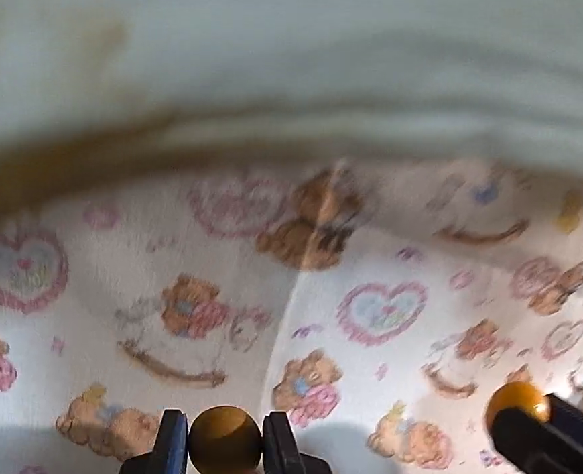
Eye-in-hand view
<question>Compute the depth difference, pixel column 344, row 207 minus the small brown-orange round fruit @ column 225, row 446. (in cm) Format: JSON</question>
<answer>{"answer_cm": 2.1}</answer>
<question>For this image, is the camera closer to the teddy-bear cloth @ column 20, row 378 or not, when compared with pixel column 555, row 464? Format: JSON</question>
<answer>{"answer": false}</answer>
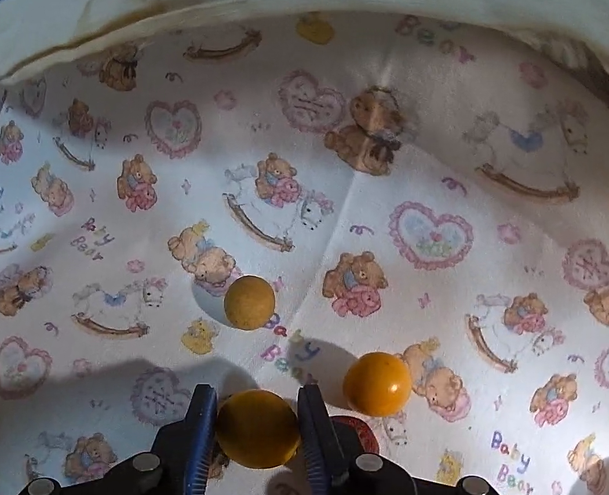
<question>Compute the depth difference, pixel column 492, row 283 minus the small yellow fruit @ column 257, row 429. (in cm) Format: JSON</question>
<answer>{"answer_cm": 4.1}</answer>
